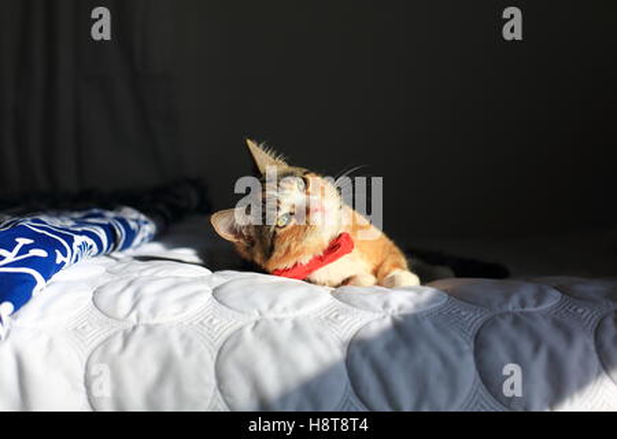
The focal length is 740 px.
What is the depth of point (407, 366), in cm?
59.7
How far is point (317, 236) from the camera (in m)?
0.76
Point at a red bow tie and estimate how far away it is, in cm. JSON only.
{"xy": [320, 259], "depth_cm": 75.9}
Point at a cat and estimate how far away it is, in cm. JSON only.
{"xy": [309, 231], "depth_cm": 75.2}
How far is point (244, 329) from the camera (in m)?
0.62
